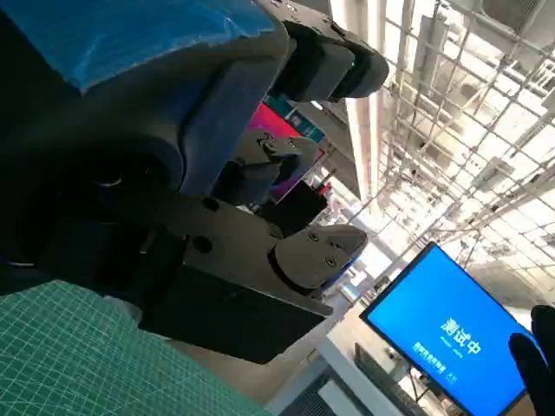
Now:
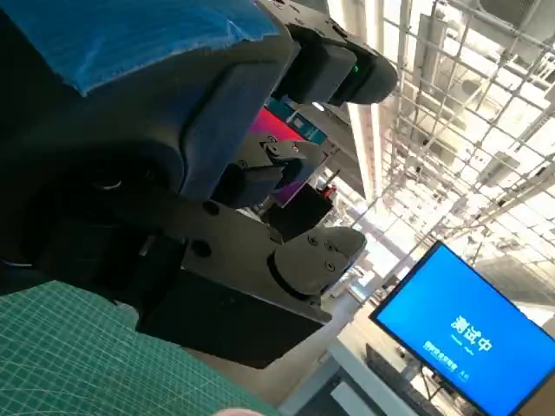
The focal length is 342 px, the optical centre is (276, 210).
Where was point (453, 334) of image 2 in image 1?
[443, 336]
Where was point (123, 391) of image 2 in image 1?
[98, 382]
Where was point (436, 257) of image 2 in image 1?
[429, 259]
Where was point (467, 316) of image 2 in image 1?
[457, 318]
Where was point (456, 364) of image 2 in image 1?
[445, 366]
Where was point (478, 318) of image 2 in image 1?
[468, 320]
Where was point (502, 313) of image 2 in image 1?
[492, 316]
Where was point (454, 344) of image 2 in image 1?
[444, 346]
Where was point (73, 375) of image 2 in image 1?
[44, 365]
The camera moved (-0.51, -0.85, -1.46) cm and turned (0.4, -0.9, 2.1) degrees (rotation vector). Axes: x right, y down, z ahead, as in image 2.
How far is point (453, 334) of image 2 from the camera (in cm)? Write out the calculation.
Match in image 1: (443, 336)
Lens distortion: small
Corrected for the turn = (443, 336) rotated by (-0.4, 0.9, -2.1) degrees = (455, 333)
Parallax in x = 455 - 453 = 2 px, too small to triangulate
Estimated depth ≈ 104.3 cm
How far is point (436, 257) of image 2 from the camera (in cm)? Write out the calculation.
Match in image 1: (429, 259)
Lens distortion: small
Corrected for the turn = (429, 259) rotated by (-0.4, 0.9, -2.1) degrees = (437, 256)
Parallax in x = 437 - 436 = 1 px, too small to triangulate
Estimated depth ≈ 107.6 cm
